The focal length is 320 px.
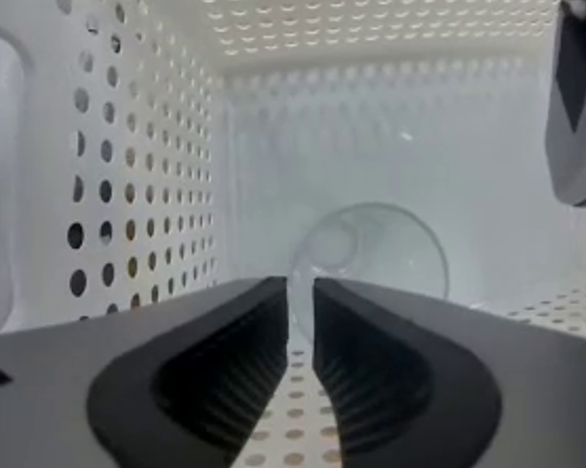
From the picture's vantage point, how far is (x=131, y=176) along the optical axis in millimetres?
132

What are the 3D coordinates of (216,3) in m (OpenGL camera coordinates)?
(-0.045, 0.126, -0.144)

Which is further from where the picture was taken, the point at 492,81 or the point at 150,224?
the point at 492,81

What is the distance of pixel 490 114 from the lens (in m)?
0.22

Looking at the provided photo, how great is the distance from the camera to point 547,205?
22.9cm

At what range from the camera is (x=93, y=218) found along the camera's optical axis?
0.11m

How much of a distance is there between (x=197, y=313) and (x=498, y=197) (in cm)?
23.8

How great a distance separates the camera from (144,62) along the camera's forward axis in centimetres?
13.2

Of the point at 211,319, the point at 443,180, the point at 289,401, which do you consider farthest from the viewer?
the point at 443,180

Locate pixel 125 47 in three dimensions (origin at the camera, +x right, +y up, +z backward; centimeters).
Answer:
(-7.7, 7.8, -11.6)

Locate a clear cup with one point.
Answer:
[376, 232]

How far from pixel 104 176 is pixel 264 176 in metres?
0.13

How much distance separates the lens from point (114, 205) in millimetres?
122

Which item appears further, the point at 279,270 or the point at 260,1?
the point at 279,270

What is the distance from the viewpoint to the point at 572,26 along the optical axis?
53 millimetres

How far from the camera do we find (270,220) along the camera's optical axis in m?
0.24

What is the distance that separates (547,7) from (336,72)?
0.17 metres

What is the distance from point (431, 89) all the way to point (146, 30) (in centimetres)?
20.5
